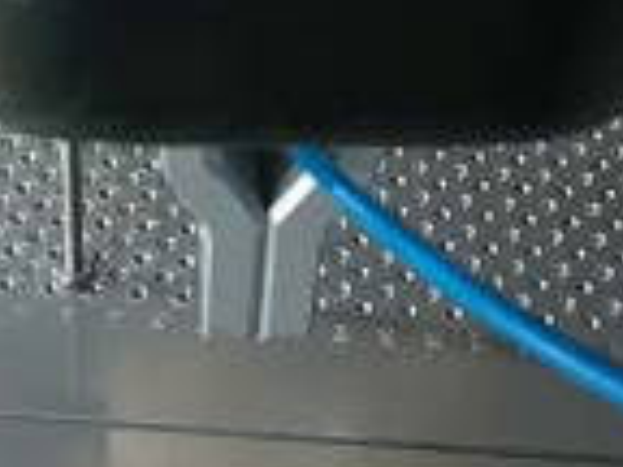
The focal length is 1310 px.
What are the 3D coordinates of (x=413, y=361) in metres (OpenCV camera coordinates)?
(0.043, 0.055, 0.576)

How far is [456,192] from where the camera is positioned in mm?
649

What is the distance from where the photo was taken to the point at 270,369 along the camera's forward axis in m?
0.56

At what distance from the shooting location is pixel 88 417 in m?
0.54

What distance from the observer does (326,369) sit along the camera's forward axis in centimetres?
56.7

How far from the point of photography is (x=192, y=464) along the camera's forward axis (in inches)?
20.72

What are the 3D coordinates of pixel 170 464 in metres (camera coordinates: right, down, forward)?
(-0.056, 0.093, 0.525)

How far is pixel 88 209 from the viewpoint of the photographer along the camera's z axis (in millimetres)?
614

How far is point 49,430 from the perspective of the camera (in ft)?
1.74

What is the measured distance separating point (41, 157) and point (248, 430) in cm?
18.2

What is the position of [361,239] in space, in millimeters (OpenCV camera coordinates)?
(23, 3, 622)

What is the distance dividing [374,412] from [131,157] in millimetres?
180

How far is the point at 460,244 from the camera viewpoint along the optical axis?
625mm

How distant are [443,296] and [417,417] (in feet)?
0.22

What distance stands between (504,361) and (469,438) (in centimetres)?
4.6

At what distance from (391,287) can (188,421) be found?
0.12 m

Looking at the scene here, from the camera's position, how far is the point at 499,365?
581 mm
